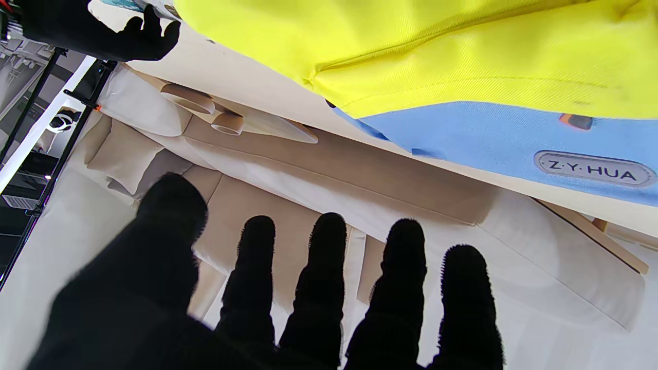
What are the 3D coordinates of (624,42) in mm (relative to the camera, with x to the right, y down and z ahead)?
(105, -50, 92)

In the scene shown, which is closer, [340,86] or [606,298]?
[340,86]

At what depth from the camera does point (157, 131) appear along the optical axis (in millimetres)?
810

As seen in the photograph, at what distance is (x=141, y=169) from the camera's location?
0.853 meters

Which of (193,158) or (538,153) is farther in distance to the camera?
(193,158)

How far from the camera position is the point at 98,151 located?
0.899 metres

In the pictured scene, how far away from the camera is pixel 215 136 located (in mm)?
757

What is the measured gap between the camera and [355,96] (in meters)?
0.240

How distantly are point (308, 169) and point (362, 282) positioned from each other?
0.256 metres

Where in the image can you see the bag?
(463, 52)

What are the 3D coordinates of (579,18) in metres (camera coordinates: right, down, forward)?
(0.094, -0.061, 0.097)

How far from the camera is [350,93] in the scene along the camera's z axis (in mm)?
239

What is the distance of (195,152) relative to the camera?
30.04 inches

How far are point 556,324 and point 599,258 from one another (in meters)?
0.129

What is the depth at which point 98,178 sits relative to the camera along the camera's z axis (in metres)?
0.881

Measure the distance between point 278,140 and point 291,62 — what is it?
1.434 ft

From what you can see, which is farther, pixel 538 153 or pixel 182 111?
pixel 182 111

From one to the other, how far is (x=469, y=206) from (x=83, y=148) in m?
1.102
